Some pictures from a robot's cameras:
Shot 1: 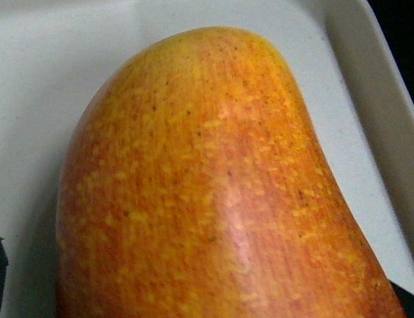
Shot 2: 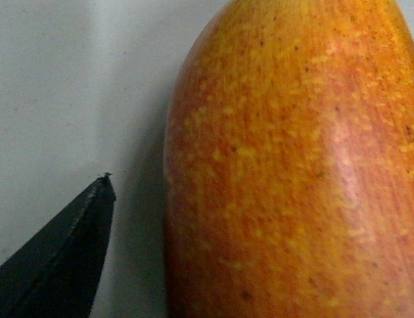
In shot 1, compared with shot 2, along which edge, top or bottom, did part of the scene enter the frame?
top
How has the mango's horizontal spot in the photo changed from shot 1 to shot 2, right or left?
right
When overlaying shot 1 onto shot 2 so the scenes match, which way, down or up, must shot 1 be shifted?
up
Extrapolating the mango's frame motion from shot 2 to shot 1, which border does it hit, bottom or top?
bottom
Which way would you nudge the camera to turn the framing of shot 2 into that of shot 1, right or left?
right
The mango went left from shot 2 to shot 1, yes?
yes
